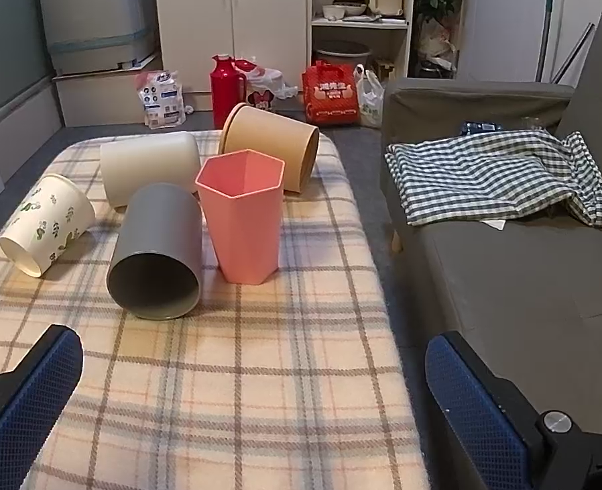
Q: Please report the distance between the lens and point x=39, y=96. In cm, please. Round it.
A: 160
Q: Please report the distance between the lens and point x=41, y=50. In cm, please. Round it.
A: 157
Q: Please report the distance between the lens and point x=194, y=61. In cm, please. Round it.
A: 176
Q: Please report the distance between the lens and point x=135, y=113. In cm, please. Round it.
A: 181
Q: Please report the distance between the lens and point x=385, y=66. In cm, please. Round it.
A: 198
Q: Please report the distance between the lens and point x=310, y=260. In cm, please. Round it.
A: 37
